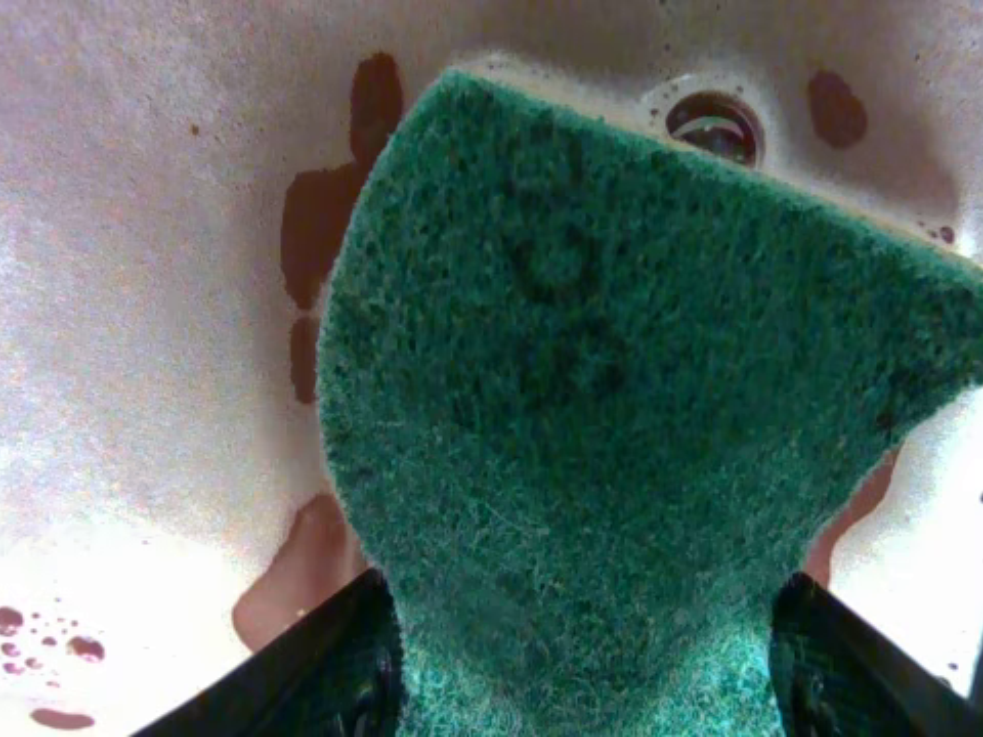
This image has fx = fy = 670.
Q1. If I pad the canvas so the grey pan at (113, 267) ends up centred, which side needs no padding, right or left?
A1. Right

Q2. If the picture stays fixed, which way must the frame move to put the grey pan at (113, 267) in the centre, left or right?
A2. Left

